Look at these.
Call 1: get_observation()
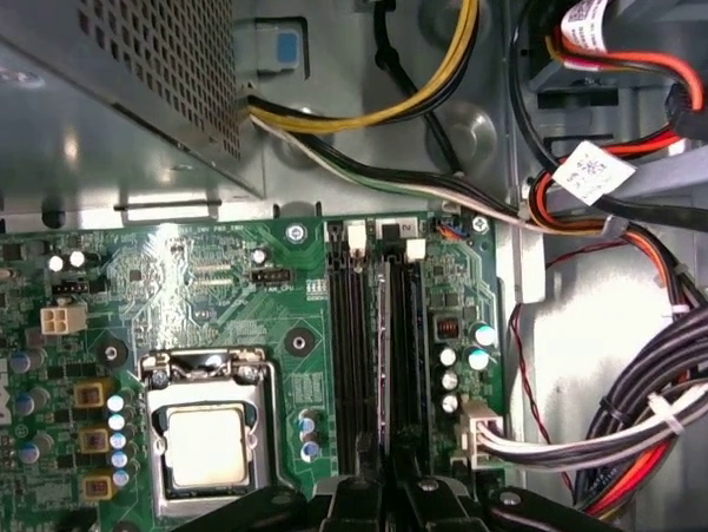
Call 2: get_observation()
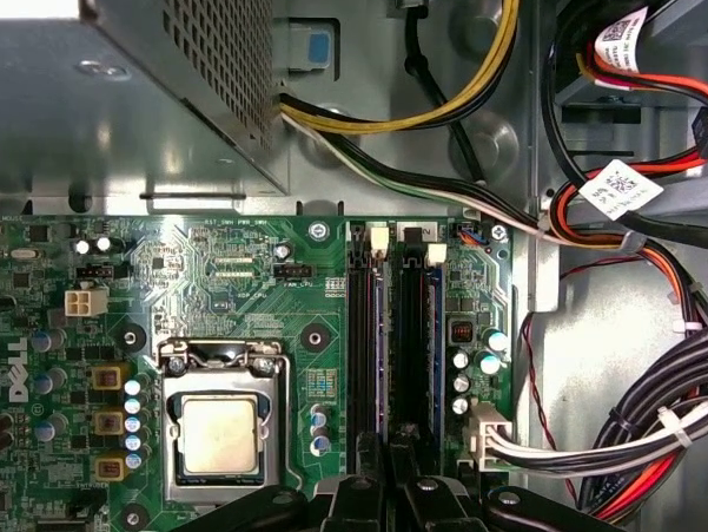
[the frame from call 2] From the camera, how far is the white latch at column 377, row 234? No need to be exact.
173 millimetres
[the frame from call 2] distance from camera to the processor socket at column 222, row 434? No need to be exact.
186 millimetres
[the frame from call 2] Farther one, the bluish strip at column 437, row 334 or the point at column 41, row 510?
the point at column 41, row 510
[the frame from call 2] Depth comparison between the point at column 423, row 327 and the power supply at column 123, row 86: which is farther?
the point at column 423, row 327
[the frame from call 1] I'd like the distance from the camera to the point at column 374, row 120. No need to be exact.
151 millimetres
